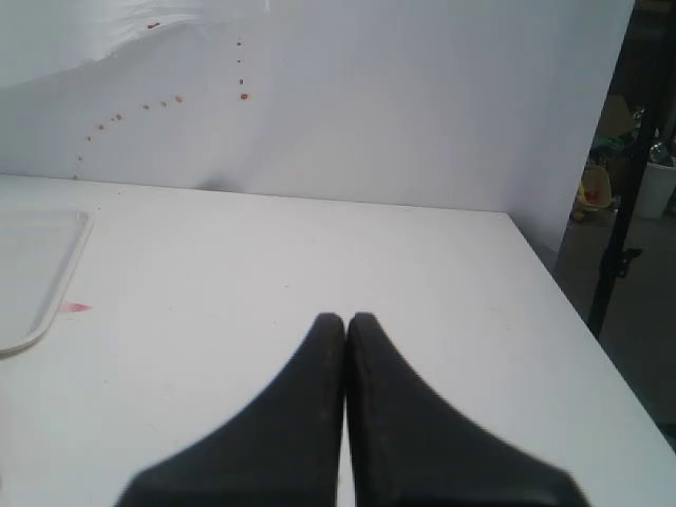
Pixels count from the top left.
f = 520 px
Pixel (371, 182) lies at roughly 0.723 meters from the camera.
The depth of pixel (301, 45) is 0.640 meters.
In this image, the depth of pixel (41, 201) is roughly 0.663 meters.
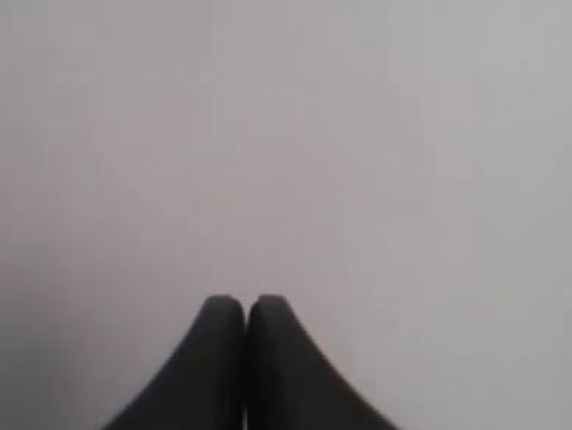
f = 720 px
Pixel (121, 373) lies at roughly 0.267 meters from the camera.
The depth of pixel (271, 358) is 0.095 meters.
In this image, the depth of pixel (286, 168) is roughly 0.254 meters.
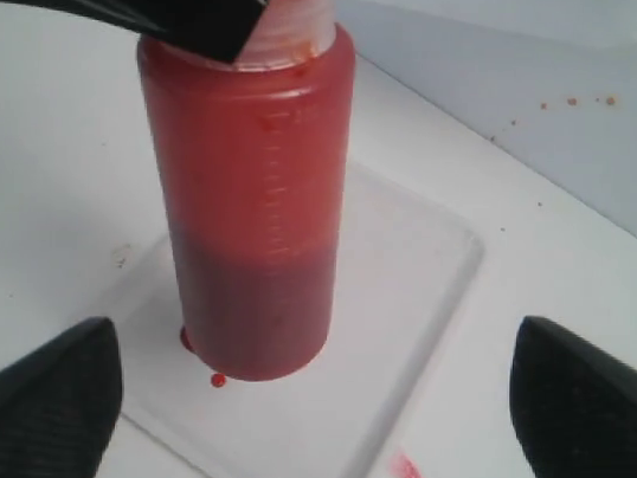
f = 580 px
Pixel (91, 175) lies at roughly 0.448 meters from the camera.
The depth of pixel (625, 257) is 0.475 meters.
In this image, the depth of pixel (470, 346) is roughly 0.398 meters.
